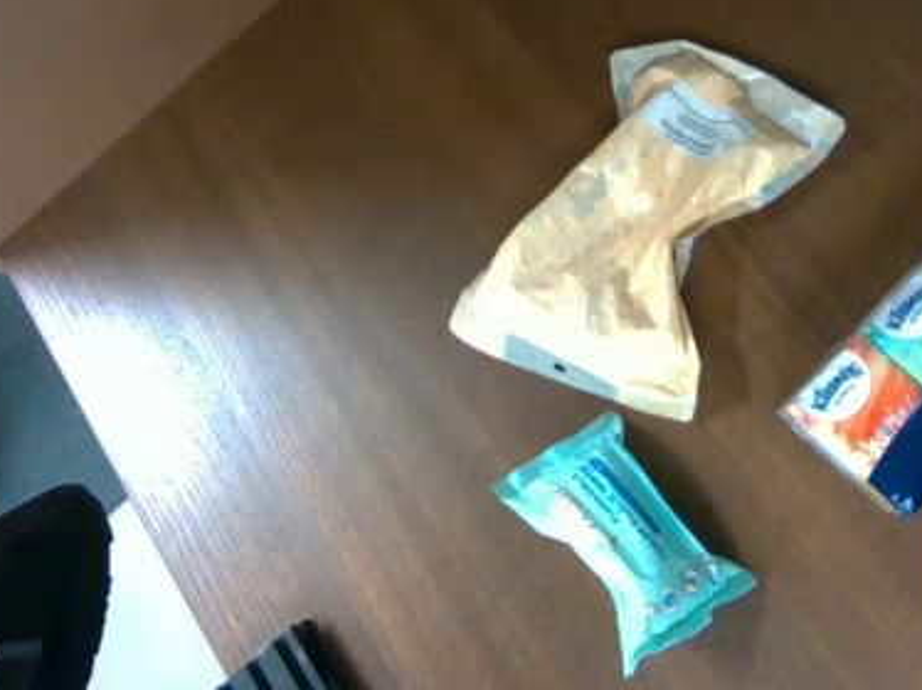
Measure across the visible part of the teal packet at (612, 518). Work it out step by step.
Physical size ≈ 11.3 cm
Edge pixels: (560, 444), (694, 633)
Size in the image = √((694 − 560)² + (633 − 444)²) = 232 px
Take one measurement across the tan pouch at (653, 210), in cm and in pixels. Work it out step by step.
Physical size ≈ 21.4 cm
Edge pixels: (563, 380), (734, 60)
Size in the image = √((734 − 563)² + (380 − 60)²) = 363 px
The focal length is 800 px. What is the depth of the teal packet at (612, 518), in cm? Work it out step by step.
Distance from the camera = focal length × physical size ÷ size in the image = 800 × 11.3 ÷ 232 = 39.0 cm
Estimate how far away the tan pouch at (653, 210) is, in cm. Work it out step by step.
Distance from the camera = focal length × physical size ÷ size in the image = 800 × 21.4 ÷ 363 = 47.2 cm
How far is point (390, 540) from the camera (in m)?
0.463
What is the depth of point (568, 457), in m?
0.425
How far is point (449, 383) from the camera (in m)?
0.479
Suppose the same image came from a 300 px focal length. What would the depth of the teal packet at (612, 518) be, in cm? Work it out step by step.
Distance from the camera = focal length × physical size ÷ size in the image = 300 × 11.3 ÷ 232 = 14.6 cm
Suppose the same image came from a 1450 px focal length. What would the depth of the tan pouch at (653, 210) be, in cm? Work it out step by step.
Distance from the camera = focal length × physical size ÷ size in the image = 1450 × 21.4 ÷ 363 = 85.5 cm
